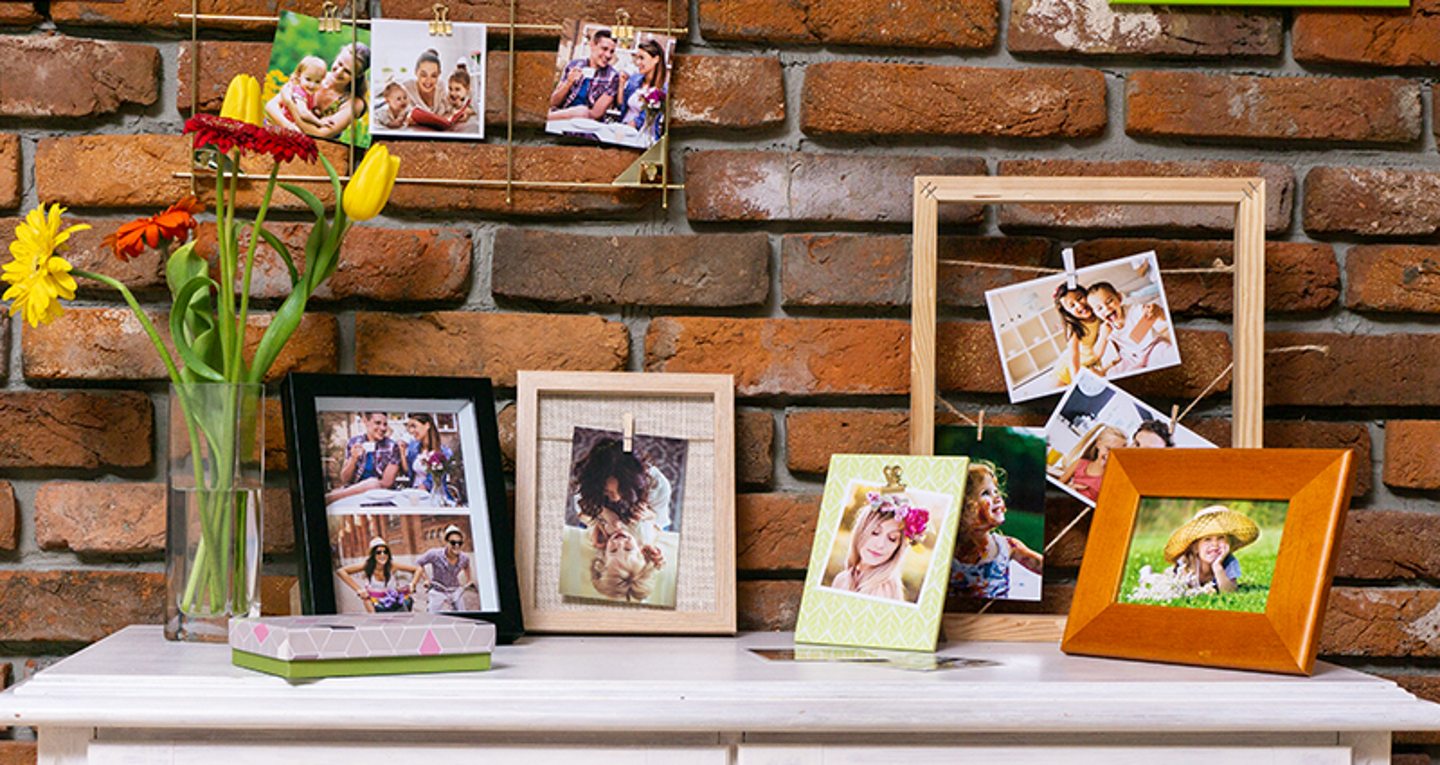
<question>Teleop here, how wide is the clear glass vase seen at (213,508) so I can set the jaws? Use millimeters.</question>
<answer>71 millimeters or so.</answer>
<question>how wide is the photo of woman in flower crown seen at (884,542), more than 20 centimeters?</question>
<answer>no</answer>
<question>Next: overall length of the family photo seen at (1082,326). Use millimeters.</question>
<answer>Approximately 145 millimeters.</answer>
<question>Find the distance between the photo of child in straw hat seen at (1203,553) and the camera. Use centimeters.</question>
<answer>Somewhere near 117.3 centimeters.</answer>
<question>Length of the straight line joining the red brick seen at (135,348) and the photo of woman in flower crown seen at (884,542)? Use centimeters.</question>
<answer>About 64.1 centimeters, straight-line.</answer>
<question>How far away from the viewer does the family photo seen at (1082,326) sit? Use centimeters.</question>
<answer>It's about 128.9 centimeters away.</answer>
